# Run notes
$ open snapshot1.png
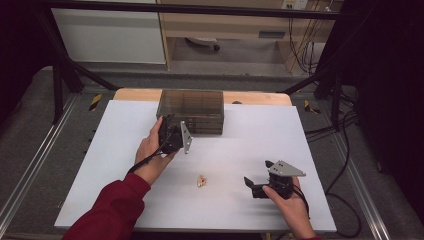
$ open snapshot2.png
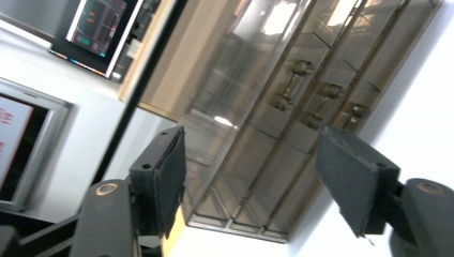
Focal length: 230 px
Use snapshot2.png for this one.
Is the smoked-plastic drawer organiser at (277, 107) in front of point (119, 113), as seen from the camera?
Yep.
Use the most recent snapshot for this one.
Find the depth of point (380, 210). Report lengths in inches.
2.7 inches.
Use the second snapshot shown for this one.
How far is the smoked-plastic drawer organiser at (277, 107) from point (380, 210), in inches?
3.8 inches.
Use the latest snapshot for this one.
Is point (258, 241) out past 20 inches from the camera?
Nope.
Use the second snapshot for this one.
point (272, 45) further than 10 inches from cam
Nope.
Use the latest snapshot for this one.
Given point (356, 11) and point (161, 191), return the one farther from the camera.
Point (356, 11).
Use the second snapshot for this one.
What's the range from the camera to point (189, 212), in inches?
6.5 inches.
